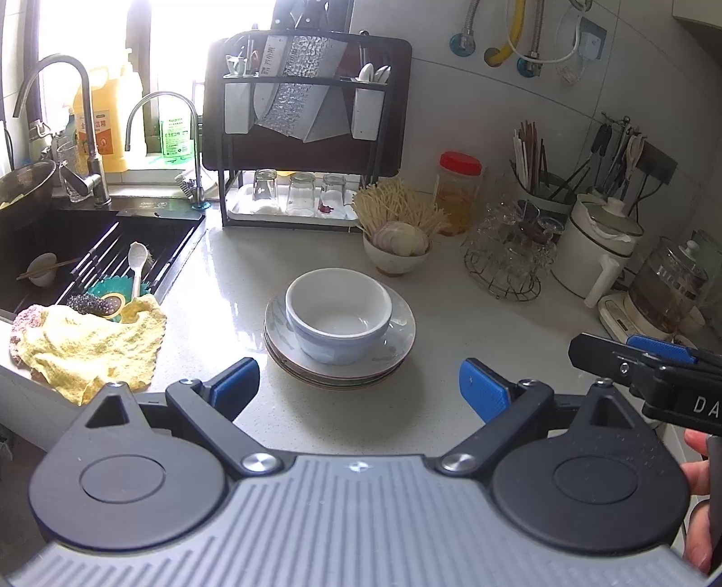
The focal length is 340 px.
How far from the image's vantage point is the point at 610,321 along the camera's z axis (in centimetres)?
52.3

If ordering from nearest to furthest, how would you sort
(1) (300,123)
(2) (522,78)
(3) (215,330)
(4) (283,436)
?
(4) (283,436)
(3) (215,330)
(1) (300,123)
(2) (522,78)

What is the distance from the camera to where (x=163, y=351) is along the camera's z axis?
1.257ft

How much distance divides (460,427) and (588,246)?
46.2cm

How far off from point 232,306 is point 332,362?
0.663ft

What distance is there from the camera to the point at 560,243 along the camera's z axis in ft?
2.134

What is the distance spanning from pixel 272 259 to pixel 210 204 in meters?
0.260

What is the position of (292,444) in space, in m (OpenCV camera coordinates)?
(-0.073, 0.171, 0.325)

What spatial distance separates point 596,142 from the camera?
2.006 feet

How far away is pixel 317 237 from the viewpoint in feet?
2.093

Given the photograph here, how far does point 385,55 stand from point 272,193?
1.183ft

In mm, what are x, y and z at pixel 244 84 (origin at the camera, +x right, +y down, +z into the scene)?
(-190, -325, 459)

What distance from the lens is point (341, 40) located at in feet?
1.418

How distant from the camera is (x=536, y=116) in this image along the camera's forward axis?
0.635m

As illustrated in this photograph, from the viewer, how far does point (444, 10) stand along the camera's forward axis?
498 mm

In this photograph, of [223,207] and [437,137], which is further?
[437,137]

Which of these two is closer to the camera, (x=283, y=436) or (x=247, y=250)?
(x=283, y=436)

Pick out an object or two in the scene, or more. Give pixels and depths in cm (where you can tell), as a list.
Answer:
- empty white bowl (339, 313): 42.6 cm
- yellow cloth (90, 347): 34.3 cm
- glass stand (510, 257)
- black sink (90, 252): 52.4 cm
- dish rack (307, 80): 46.9 cm
